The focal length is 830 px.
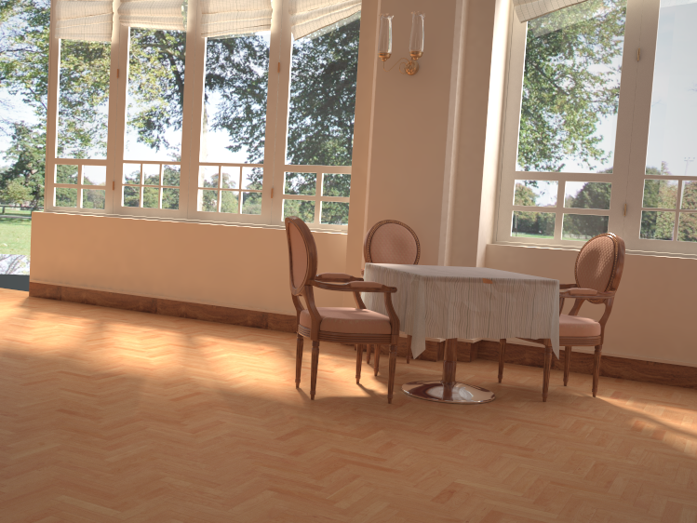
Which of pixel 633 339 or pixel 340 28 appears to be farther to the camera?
pixel 340 28

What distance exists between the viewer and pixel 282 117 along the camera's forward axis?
259 inches

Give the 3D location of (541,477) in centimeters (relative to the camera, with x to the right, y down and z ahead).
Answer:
(73, 82, 318)

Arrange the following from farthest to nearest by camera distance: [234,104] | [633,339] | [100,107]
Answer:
[100,107]
[234,104]
[633,339]

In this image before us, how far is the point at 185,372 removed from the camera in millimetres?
4655

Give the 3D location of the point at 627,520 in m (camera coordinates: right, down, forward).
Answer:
(0.92, 0.86, 2.78)

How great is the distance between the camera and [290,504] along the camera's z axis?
8.81 feet

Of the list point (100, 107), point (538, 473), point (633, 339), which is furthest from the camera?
point (100, 107)

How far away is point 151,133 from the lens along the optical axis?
7.16 meters

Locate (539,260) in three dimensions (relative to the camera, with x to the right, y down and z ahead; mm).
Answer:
(1270, -8, 5596)

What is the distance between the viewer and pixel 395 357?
4.22 meters

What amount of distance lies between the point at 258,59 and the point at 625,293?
3.37 meters

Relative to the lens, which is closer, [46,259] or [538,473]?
[538,473]

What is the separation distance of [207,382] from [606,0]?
11.7 feet

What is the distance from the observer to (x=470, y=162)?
5.57 metres

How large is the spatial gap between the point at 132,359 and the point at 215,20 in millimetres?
3183

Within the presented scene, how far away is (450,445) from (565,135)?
286 cm

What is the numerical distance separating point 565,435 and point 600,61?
280 cm

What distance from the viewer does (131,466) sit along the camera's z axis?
2948 mm

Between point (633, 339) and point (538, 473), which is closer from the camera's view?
point (538, 473)

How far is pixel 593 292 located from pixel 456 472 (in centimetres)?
179

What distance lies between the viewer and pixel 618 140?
18.1 ft

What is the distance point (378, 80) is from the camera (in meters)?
5.68
